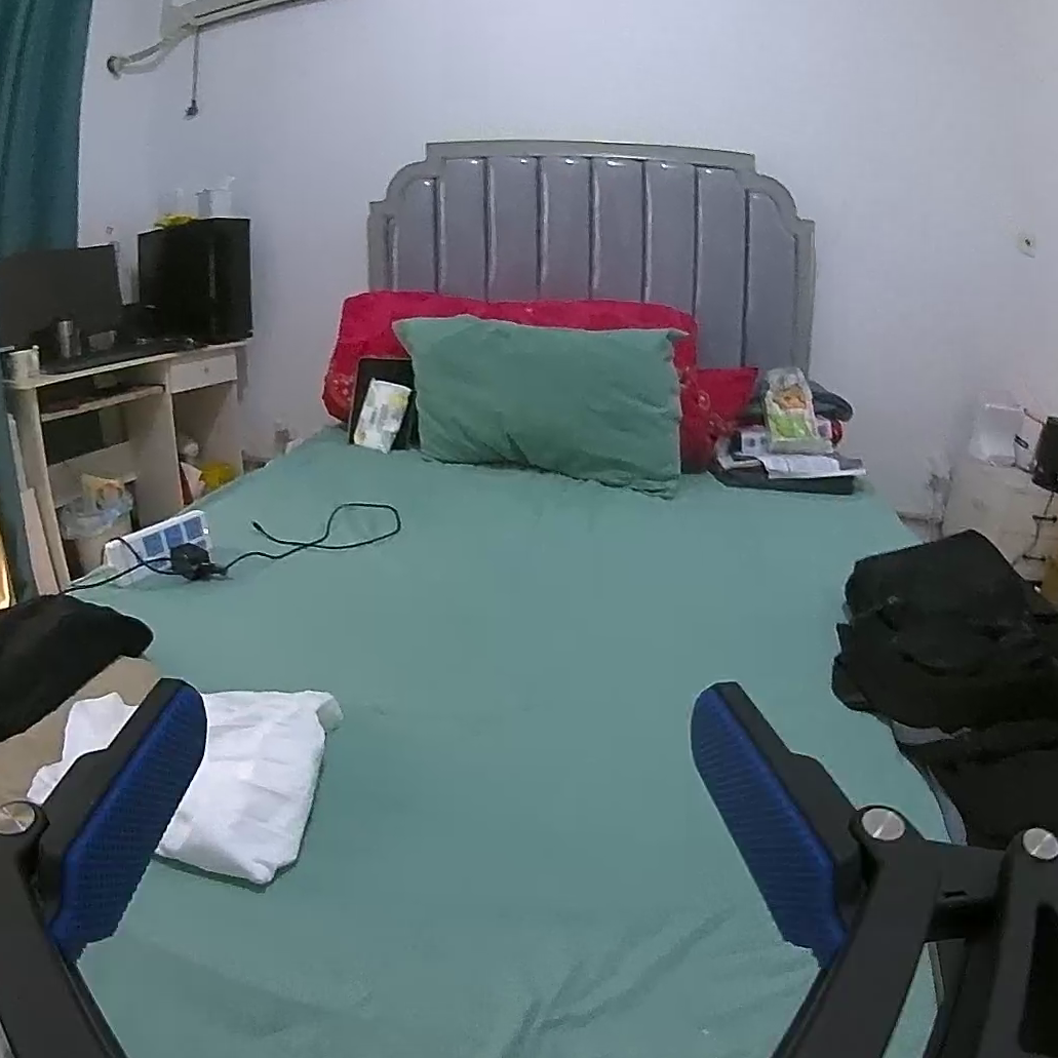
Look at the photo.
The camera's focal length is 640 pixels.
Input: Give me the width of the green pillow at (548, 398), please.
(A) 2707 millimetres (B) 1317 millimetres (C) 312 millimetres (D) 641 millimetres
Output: (C) 312 millimetres
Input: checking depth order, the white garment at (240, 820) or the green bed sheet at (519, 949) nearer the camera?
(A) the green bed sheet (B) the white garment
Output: (A) the green bed sheet
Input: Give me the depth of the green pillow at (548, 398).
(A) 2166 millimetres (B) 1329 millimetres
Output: (B) 1329 millimetres
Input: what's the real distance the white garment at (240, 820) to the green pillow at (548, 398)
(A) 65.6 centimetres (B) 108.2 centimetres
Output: (B) 108.2 centimetres
